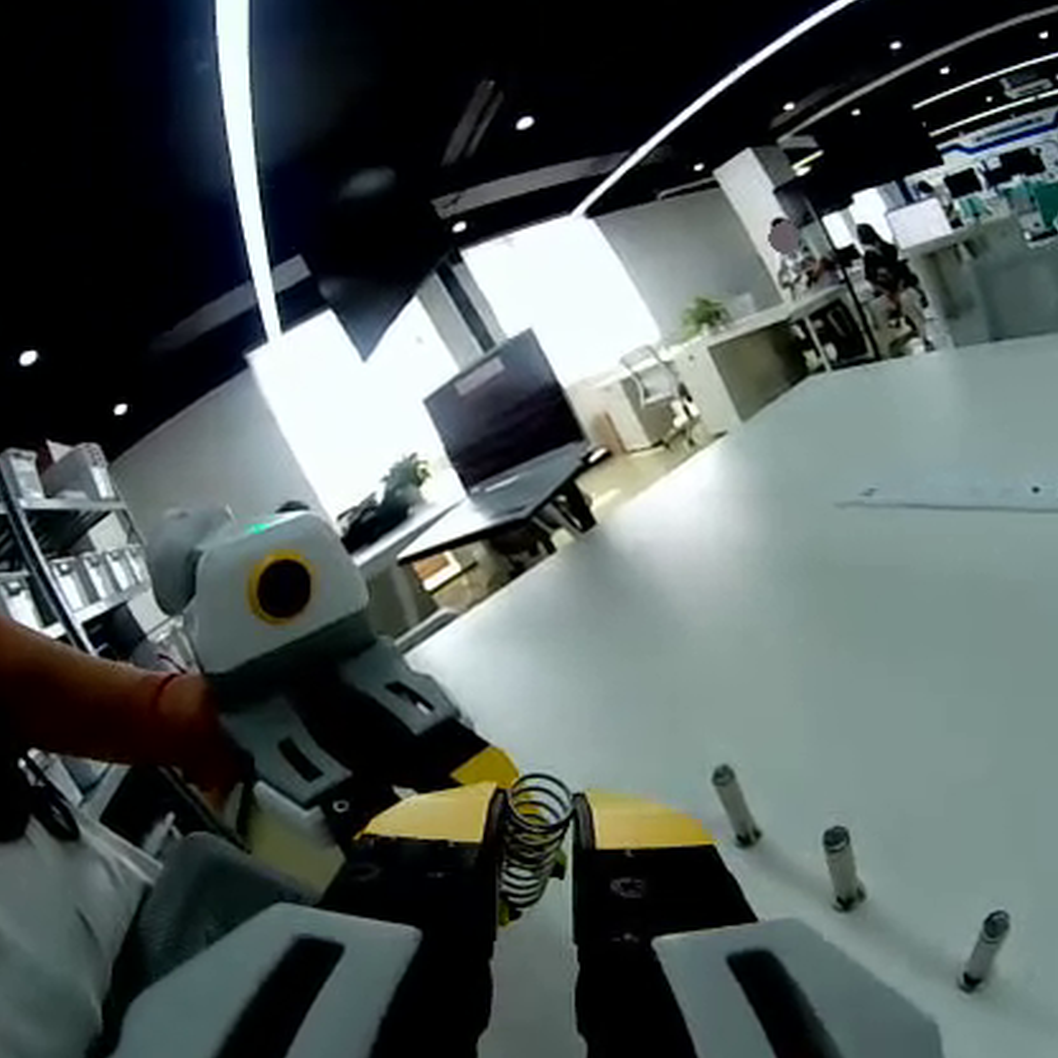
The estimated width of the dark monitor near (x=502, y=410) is 8.5 in.
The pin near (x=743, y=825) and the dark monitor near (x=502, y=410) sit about 35.3 in from each other.
